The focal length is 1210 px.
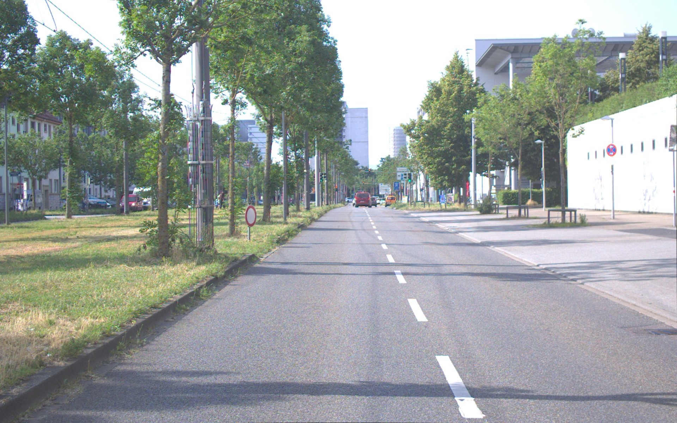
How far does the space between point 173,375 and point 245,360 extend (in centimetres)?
99

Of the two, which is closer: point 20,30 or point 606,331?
point 606,331

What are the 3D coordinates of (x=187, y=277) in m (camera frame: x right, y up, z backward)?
(-2.18, -1.02, -17.69)

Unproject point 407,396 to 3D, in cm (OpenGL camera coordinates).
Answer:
(52, -138, -891)

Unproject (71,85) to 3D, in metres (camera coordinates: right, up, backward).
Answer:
(-13.13, 5.99, -59.84)

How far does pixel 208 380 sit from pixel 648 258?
54.3 ft

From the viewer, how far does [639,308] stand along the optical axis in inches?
621

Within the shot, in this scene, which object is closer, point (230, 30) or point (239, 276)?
point (239, 276)

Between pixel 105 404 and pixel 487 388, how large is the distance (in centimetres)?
295

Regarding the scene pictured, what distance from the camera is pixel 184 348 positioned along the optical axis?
11.4 m

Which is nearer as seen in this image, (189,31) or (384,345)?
(384,345)

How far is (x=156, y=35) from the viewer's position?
2217 cm

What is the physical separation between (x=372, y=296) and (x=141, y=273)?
375cm

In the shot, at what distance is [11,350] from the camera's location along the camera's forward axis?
963cm

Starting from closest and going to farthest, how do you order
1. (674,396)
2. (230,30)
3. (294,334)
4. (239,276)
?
1. (674,396)
2. (294,334)
3. (239,276)
4. (230,30)

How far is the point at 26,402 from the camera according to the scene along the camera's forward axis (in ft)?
26.0

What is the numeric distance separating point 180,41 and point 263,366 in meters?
13.1

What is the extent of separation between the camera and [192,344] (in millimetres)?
11741

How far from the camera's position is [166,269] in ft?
64.3

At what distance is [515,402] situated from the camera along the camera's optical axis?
8.64 metres

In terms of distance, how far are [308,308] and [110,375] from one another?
5.76m

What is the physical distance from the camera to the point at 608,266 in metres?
23.0

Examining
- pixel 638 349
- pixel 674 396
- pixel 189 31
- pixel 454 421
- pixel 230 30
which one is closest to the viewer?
pixel 454 421
